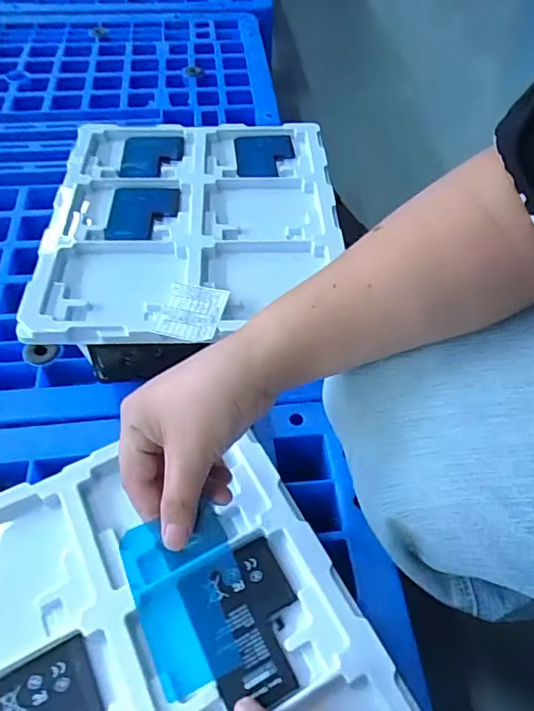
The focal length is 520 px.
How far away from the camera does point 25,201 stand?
0.580 m

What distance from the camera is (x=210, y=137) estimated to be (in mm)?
603

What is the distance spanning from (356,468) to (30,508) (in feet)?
0.759

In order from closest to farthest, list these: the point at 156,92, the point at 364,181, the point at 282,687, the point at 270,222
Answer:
1. the point at 282,687
2. the point at 270,222
3. the point at 156,92
4. the point at 364,181

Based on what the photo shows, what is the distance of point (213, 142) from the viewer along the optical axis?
1.970 feet

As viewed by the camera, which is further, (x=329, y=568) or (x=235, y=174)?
(x=235, y=174)

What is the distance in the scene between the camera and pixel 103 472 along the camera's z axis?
39.5 cm

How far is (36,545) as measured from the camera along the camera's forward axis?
359 millimetres

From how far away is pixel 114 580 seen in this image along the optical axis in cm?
34.0

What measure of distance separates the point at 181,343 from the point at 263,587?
0.637 feet

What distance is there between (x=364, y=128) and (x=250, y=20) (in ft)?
3.470

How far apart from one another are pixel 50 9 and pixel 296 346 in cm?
88.3

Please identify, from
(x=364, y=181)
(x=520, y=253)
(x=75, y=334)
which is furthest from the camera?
(x=364, y=181)

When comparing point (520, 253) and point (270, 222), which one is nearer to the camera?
point (520, 253)

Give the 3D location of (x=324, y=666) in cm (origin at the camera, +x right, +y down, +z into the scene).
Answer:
(3.5, 18.9, 31.6)

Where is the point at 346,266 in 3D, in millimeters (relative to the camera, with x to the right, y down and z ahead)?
(44, -49, 288)

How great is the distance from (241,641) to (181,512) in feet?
0.339

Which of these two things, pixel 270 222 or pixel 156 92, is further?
pixel 156 92

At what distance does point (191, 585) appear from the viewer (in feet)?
1.127

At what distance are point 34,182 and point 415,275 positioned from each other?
51.0cm

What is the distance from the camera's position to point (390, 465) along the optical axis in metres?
0.322

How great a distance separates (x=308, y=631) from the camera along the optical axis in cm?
32.9

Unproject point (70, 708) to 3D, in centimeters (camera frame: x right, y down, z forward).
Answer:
(-11.5, 20.6, 30.2)
